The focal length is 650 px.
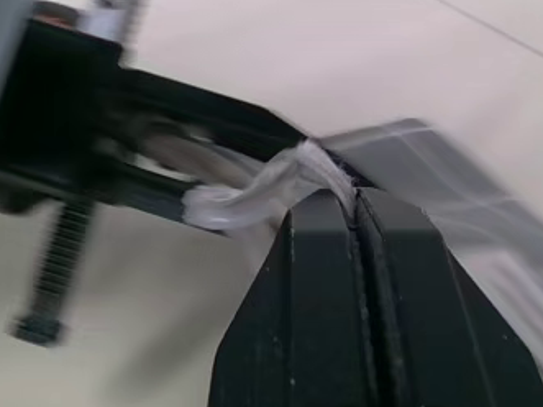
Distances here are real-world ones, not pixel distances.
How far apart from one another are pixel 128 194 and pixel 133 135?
14mm

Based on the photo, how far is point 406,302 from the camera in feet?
0.219

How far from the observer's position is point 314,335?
0.207 feet

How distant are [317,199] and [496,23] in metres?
0.285

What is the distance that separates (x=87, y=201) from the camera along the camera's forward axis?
0.144 m

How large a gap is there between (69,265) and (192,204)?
34mm

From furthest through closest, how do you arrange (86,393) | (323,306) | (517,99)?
(517,99)
(86,393)
(323,306)

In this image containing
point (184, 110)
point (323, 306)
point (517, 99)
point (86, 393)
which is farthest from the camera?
point (517, 99)

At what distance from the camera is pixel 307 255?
7.2 centimetres

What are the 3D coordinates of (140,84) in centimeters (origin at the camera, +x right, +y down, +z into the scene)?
(-2.9, -2.7, 14.5)

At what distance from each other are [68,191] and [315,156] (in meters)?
0.060

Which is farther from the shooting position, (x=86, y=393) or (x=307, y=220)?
(x=86, y=393)

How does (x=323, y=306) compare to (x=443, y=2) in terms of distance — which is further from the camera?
(x=443, y=2)

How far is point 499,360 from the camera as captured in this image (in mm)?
63

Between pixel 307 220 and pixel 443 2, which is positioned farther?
pixel 443 2

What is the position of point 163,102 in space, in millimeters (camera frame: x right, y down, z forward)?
(-24, -23, 146)

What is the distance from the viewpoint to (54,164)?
13.4 centimetres

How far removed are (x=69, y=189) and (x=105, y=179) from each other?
11 millimetres

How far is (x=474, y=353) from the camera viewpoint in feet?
0.207

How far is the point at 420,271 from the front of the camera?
0.231ft

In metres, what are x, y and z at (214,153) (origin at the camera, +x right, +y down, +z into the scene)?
(-0.013, -0.012, 0.151)

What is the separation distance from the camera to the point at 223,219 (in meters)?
0.137
